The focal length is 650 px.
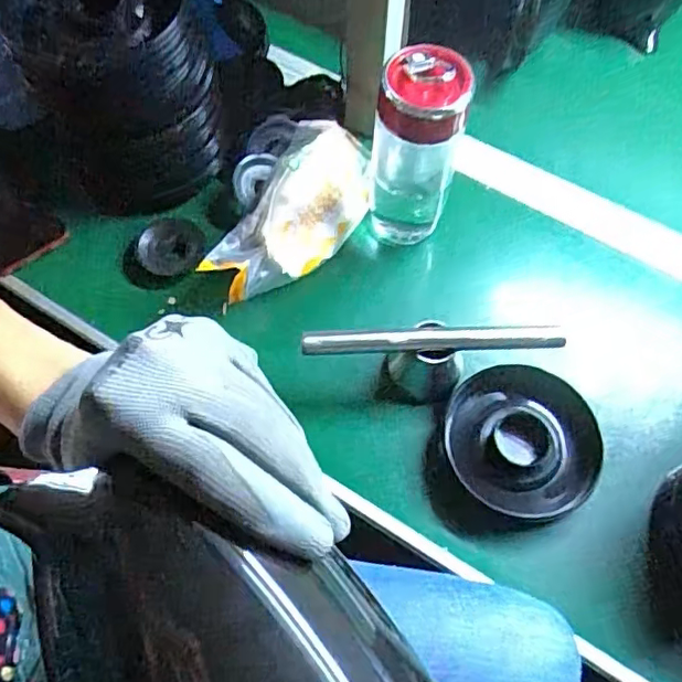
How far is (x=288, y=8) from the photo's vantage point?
620 millimetres

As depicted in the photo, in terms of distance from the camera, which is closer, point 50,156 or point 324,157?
point 324,157

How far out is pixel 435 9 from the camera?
0.730 m

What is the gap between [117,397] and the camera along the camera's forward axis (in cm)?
23.1

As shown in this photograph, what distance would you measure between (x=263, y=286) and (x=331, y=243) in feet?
0.252

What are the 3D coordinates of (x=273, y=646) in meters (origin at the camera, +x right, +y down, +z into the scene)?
(-0.024, 0.110, 0.233)

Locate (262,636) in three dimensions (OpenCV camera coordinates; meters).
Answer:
(-0.028, 0.106, 0.233)

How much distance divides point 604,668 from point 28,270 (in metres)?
0.574

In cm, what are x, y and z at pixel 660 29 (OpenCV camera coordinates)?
(36.4, -35.6, 73.8)

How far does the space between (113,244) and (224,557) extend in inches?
16.92

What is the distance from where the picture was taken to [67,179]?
68.4 cm

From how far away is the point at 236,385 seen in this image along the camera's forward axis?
256 mm

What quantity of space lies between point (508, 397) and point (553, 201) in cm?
26.1

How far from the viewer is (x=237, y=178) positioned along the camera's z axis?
0.597 meters

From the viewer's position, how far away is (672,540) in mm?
492

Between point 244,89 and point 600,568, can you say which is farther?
point 244,89

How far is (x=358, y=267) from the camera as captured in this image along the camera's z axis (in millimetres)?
615

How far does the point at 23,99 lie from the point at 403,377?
433 millimetres

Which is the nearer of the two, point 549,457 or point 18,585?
point 18,585

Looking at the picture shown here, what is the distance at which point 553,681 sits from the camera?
0.399 meters

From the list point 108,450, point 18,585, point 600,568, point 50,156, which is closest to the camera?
point 108,450

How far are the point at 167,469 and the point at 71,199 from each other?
57.4 cm

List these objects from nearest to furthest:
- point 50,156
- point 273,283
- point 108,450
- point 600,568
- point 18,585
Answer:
point 108,450
point 18,585
point 600,568
point 273,283
point 50,156
